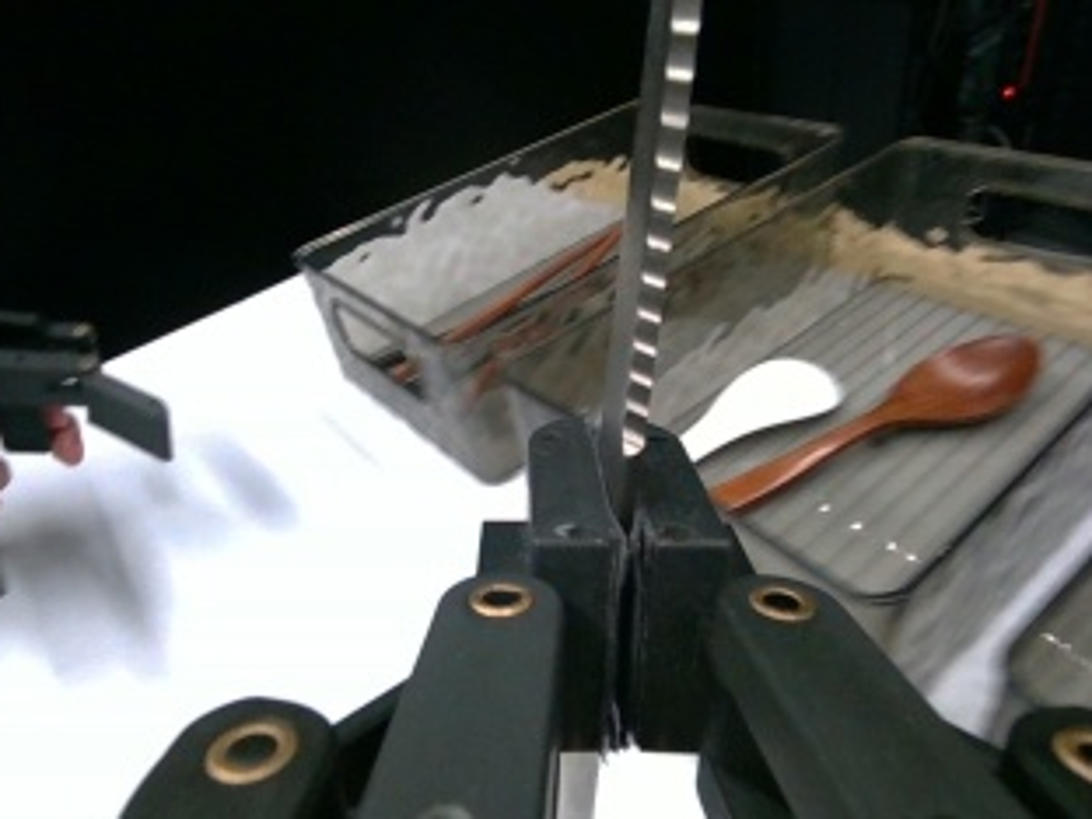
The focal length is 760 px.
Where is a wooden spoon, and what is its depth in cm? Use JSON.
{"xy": [901, 411], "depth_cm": 31.1}
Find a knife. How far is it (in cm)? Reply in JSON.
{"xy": [656, 225], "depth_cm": 7.7}
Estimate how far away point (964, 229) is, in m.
0.374
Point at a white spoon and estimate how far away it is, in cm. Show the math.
Pixel: (757, 404)
Edge pixels: (695, 425), (830, 375)
Span in pixels = sqrt((830 - 695)**2 + (425 - 375)**2) = 144 px
True span ~ 6.5 cm
Depth = focal length * true span / span in pixels = 760 * 6.5 / 144 = 34.3 cm
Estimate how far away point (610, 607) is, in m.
0.076
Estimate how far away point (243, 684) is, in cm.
28.1
